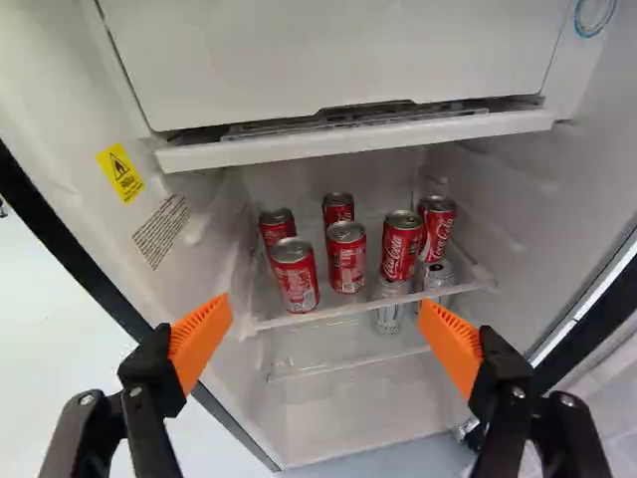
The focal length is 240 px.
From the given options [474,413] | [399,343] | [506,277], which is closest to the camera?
[474,413]

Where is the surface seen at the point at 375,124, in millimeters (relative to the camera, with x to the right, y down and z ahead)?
(40, -104, 198)

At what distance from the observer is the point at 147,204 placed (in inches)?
7.01

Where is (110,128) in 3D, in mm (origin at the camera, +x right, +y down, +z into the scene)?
(-140, -78, 149)

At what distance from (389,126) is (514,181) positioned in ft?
0.73

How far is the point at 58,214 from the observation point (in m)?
0.12

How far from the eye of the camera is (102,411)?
97 mm

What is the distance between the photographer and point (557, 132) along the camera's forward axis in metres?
0.24

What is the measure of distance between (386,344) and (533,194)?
36.1 centimetres

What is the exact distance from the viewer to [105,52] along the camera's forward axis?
5.63 inches

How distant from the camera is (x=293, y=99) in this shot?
179 millimetres

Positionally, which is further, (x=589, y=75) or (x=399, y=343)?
(x=399, y=343)

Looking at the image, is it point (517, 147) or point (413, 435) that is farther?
point (413, 435)

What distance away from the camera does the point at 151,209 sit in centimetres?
18.2

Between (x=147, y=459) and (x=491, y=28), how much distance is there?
0.31 m

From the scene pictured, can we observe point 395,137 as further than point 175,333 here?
Yes

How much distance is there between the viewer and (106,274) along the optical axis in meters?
0.15

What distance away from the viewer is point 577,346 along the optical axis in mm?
270

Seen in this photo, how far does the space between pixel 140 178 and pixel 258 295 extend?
0.26 metres

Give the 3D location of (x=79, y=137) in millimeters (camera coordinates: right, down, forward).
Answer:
(-136, -61, 126)

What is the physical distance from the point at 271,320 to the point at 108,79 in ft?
0.98

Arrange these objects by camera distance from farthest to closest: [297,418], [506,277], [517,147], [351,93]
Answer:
1. [297,418]
2. [506,277]
3. [517,147]
4. [351,93]

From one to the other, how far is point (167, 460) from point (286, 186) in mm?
467
